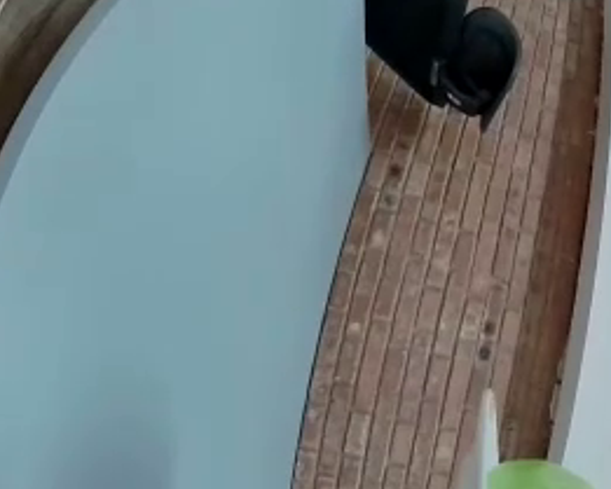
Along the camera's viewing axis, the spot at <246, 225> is 0.47 m out.
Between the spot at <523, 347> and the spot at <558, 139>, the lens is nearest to the spot at <523, 347>.
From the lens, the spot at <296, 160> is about 0.58 m away.
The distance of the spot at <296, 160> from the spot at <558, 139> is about 0.91 m.
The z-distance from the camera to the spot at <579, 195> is 0.90 m.
